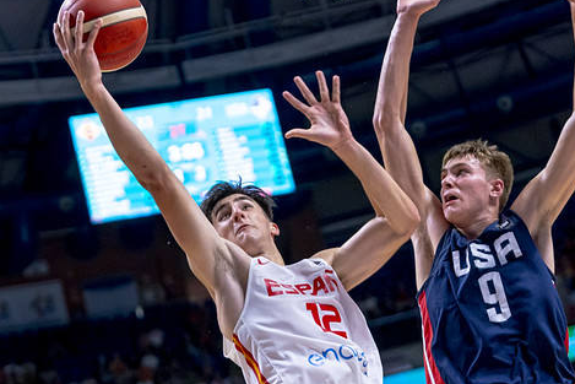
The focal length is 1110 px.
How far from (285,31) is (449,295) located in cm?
1652

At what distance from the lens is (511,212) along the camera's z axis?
3838 mm

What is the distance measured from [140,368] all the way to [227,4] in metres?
6.65

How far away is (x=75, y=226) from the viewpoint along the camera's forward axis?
2022cm

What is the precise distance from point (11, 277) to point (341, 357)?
17972 mm

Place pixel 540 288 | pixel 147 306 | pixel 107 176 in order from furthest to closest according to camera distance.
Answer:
pixel 147 306, pixel 107 176, pixel 540 288

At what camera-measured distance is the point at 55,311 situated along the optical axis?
68.2 feet

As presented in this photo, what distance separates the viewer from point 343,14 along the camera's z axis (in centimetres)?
1989

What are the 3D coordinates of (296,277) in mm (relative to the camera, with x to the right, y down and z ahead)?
(31, 307, 3957)

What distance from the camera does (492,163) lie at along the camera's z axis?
392cm

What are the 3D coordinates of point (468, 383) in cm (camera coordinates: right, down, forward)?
(58, 61, 352)

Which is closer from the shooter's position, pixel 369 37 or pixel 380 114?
pixel 380 114

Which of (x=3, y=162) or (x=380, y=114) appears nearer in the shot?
(x=380, y=114)

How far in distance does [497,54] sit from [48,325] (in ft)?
33.1

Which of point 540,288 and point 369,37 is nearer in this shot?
point 540,288

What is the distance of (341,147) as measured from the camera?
3.95 meters

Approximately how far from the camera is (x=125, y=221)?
2010 centimetres

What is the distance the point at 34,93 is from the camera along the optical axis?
18076 millimetres

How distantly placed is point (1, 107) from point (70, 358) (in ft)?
15.3

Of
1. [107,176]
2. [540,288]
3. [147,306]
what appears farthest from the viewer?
[147,306]

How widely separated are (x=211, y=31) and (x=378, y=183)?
51.0 feet

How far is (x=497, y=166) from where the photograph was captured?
394 centimetres

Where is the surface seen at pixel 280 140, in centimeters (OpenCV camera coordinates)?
(-12, -82, 1778)
